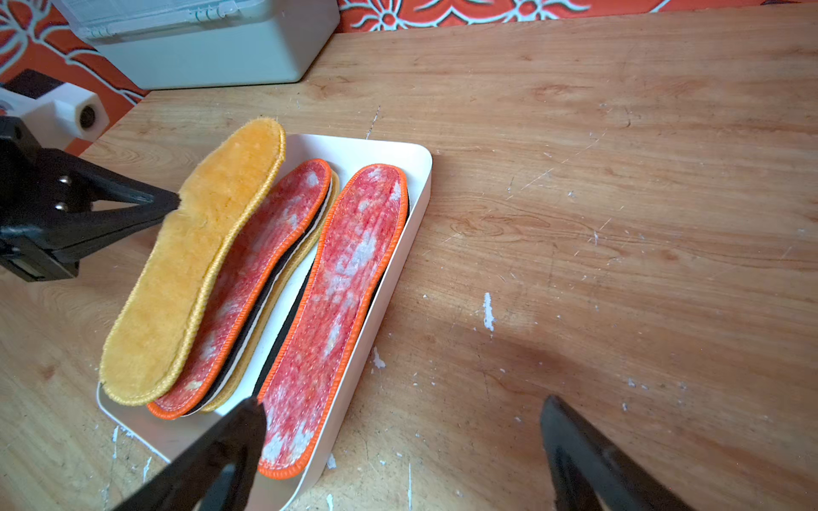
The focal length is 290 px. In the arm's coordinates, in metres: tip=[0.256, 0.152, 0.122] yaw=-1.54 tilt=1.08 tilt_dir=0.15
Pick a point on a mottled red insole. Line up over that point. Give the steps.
Mottled red insole: at (367, 213)
Going straight down, the gripper lands at: (437, 435)
Error right in the picture ≈ -0.048 m
Error up in the picture ≈ 0.155 m
Picture right, in the arm's axes = (cos(yaw), sin(yaw)) = (cos(-1.54), sin(-1.54)) = (0.031, -1.000)
Picture up, in the arm's axes = (-sin(yaw), cos(yaw)) = (1.000, 0.031)
Move = error right × picture right + error up × picture up = -0.048 × (0.031, -1.000) + 0.155 × (1.000, 0.031) = (0.154, 0.053) m
Target = tip + move = (0.256, 0.152) + (0.154, 0.053) = (0.410, 0.205) m
Distance to move = √(0.154² + 0.053²) = 0.163 m
Lined up before the move (within 0.02 m)? 0.163 ≥ 0.02, so no
